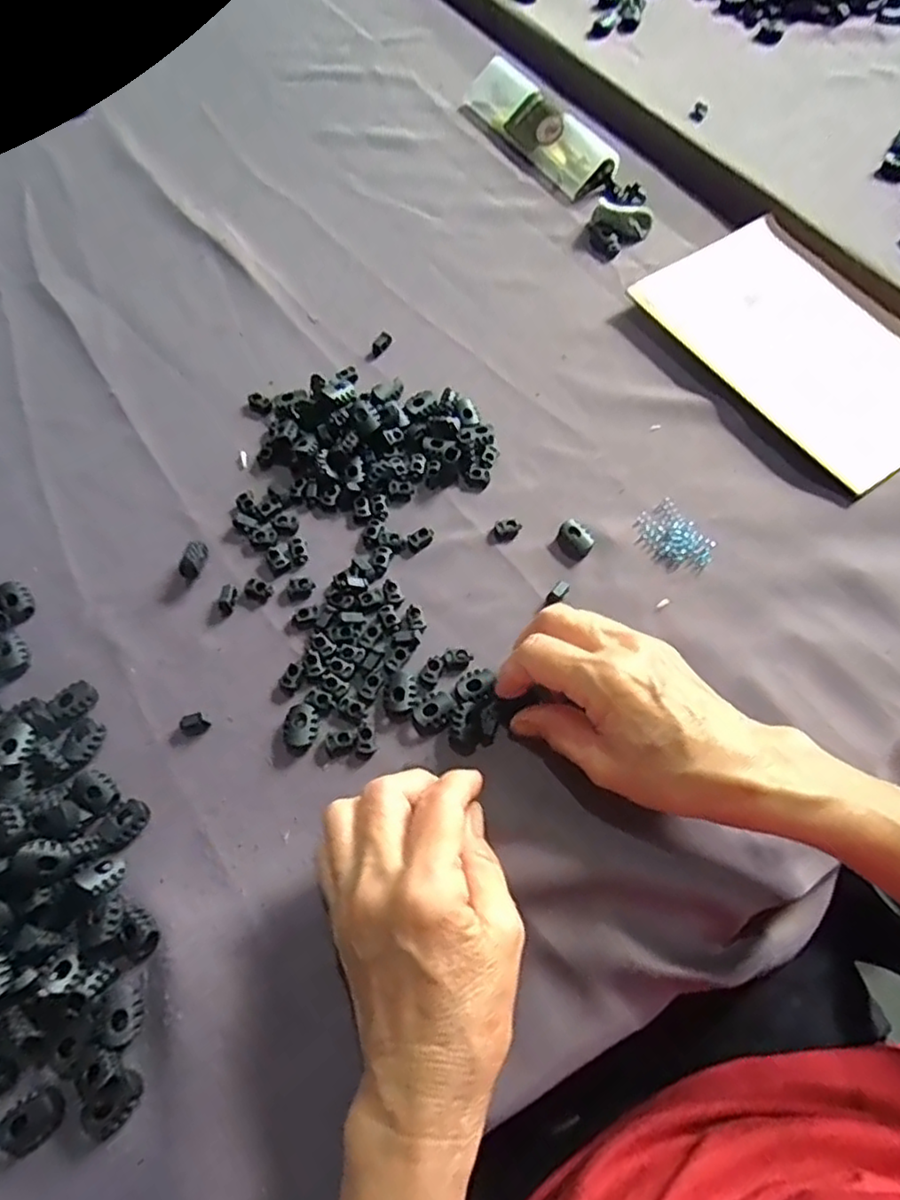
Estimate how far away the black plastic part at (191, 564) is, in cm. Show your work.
Edge pixels: (202, 542), (184, 579)
Actual span: about 2.3 cm
Span in the image = sqrt((202 - 184)^2 + (579 - 542)^2) = 41 px
Focal length: about 660 px
Depth = focal length * actual span / span in the image = 660 * 2.3 / 41 = 37.0 cm
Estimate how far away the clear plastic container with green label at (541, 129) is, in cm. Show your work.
Edge pixels: (475, 77), (604, 185)
Actual span: about 13.7 cm
Span in the image = sqrt((604 - 475)^2 + (185 - 77)^2) = 168 px
Depth = focal length * actual span / span in the image = 660 * 13.7 / 168 = 53.8 cm
